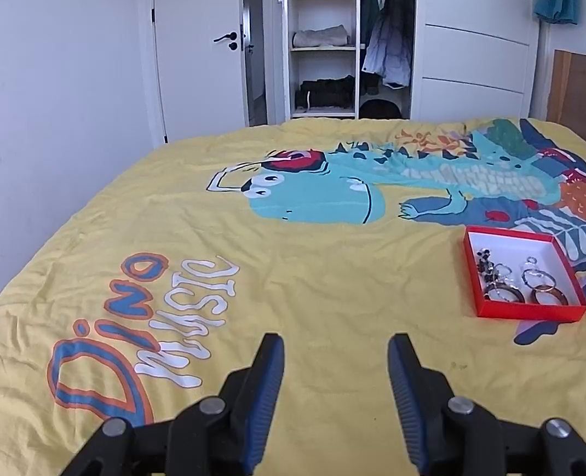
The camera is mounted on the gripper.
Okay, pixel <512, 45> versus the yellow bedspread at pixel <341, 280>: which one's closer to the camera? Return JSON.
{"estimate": "yellow bedspread at pixel <341, 280>"}
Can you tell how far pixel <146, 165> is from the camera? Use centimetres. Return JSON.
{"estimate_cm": 117.4}
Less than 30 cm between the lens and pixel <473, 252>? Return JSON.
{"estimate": false}
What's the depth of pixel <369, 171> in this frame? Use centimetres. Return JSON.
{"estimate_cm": 92.1}
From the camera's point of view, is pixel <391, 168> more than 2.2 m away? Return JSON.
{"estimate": false}
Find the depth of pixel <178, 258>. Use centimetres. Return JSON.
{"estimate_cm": 62.5}
